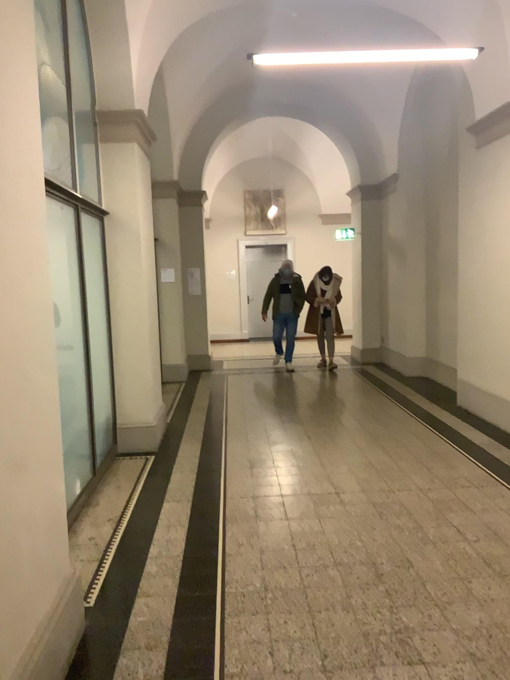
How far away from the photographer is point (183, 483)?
169 inches

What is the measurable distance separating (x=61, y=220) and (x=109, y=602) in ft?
7.79

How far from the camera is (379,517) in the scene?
3.61 meters

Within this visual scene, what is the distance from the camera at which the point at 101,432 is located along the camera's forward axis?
4.86m

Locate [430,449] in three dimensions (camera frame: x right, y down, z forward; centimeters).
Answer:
(151, 100, 486)

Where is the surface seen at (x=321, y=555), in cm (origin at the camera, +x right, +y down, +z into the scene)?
(38, 124, 317)

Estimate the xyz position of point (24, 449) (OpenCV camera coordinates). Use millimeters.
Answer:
(-815, 413, 2008)

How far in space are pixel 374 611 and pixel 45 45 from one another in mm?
3767

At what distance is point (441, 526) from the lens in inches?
136

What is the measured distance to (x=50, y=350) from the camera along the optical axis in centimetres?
214

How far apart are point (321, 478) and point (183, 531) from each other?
1247mm

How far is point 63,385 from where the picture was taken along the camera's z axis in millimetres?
3838

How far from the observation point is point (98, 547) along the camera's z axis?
3322 mm

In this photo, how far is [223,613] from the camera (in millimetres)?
2656

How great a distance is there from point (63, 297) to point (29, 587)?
2181 mm

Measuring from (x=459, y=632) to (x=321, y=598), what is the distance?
0.64 metres

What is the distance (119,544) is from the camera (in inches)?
133
